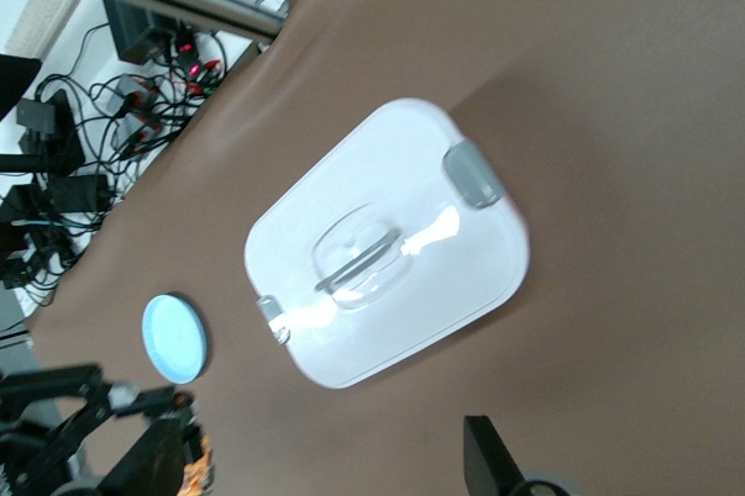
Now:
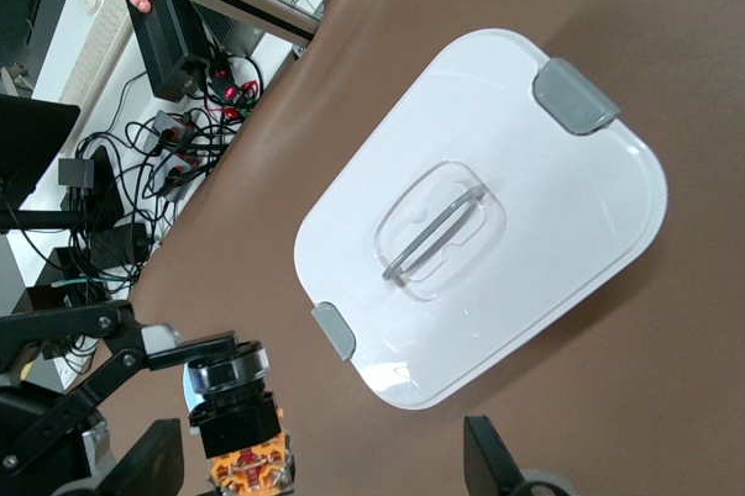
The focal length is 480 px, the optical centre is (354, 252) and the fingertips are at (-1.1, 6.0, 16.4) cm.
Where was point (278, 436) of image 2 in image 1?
[203, 457]
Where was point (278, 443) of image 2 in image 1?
[203, 462]
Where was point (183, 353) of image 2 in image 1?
[139, 408]
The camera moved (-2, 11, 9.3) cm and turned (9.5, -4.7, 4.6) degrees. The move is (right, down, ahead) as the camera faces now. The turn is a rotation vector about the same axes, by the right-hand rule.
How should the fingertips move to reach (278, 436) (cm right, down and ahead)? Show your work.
Same point in image 1: (203, 457)
Lens distortion: small
Corrected for the turn = (203, 457) rotated by (-9.5, 4.7, -4.6) degrees = (255, 564)
Shift in y = 564 - 436 = 128 px
Pixels from centre = 564 - 252 = 312 px
Depth = (focal length * move down - pixels from centre * move ahead) / shift = (480 * 11 - 312 * 9.3) / 128 = (5280 - 2901.6) / 128 = 2378.4 / 128 = 18.6 cm
Right of the camera = (x - centre x) * depth / focal length = (278 - 354) * 18.6 / 480 = -2.9 cm
Down from the camera = (y - centre y) * depth / focal length = (436 - 252) * 18.6 / 480 = 7.1 cm
From the fingertips = (right, down, depth) - fingertips = (-2.9, 7.1, 18.6) - (-1.1, 6.0, 16.4) = (-1.8, 1.1, 2.2) cm
Between the fingers? no
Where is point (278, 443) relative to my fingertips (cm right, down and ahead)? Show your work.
Same point in image 1: (203, 462)
Lens distortion: small
Corrected for the turn = (203, 462) rotated by (-9.5, 4.7, -4.6) degrees = (255, 570)
Shift in y = 570 - 443 = 127 px
Pixels from centre = 570 - 252 = 318 px
Depth = (focal length * move down - pixels from centre * move ahead) / shift = (480 * 11 - 318 * 9.3) / 127 = (5280 - 2957.4) / 127 = 2322.6 / 127 = 18.3 cm
Right of the camera = (x - centre x) * depth / focal length = (278 - 354) * 18.3 / 480 = -2.9 cm
Down from the camera = (y - centre y) * depth / focal length = (443 - 252) * 18.3 / 480 = 7.3 cm
From the fingertips = (right, down, depth) - fingertips = (-2.9, 7.3, 18.3) - (-1.1, 6.0, 16.4) = (-1.8, 1.3, 1.9) cm
Between the fingers? no
